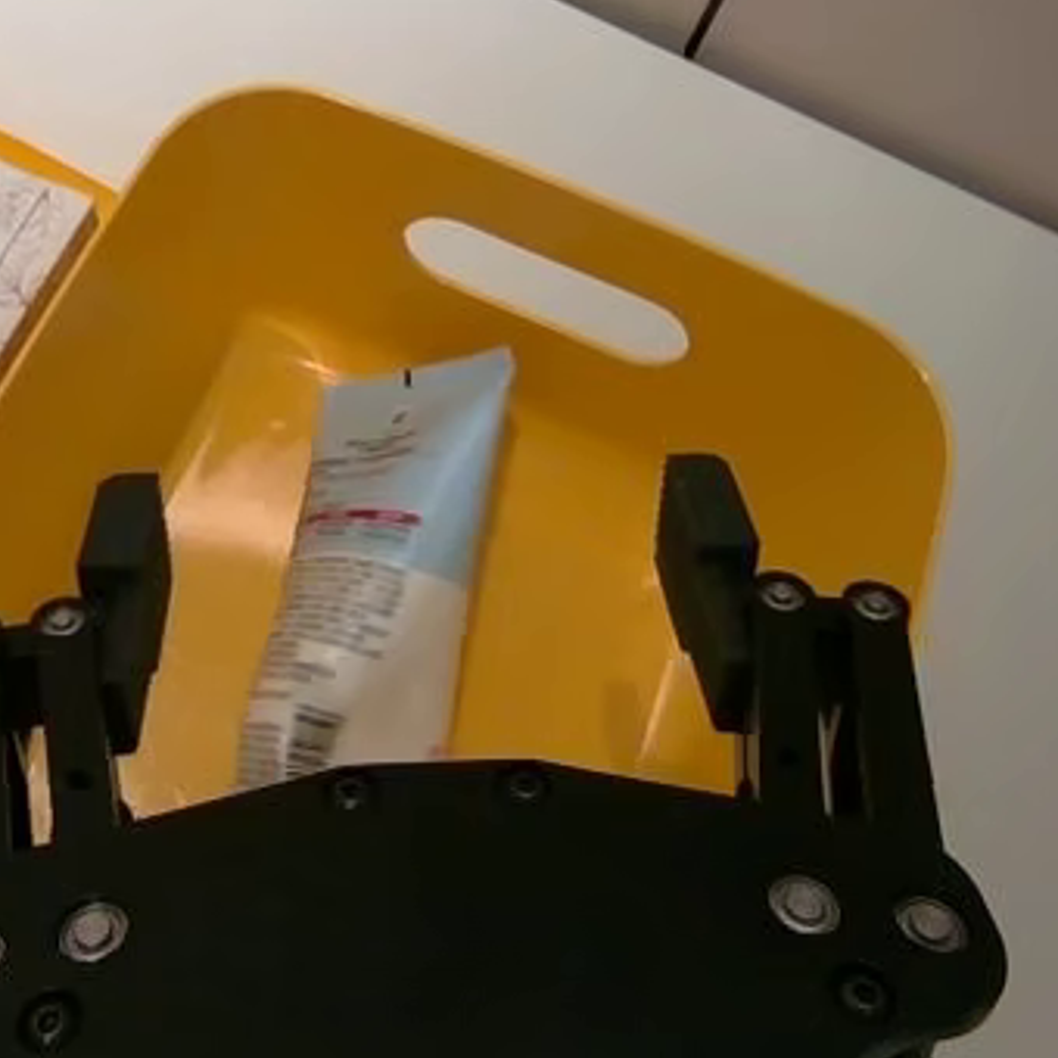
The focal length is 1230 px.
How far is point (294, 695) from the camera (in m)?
0.323
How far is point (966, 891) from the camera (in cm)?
10.8
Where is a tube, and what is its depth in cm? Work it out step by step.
Location: (378, 577)
Endpoints: (290, 552), (470, 588)
Apparent span = √((470 - 290)² + (588 - 552)²) = 184 px
Actual span ≈ 5.2 cm
Depth = focal length · actual span / apparent span = 1230 · 5.2 / 184 = 34.8 cm
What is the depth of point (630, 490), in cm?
37.4
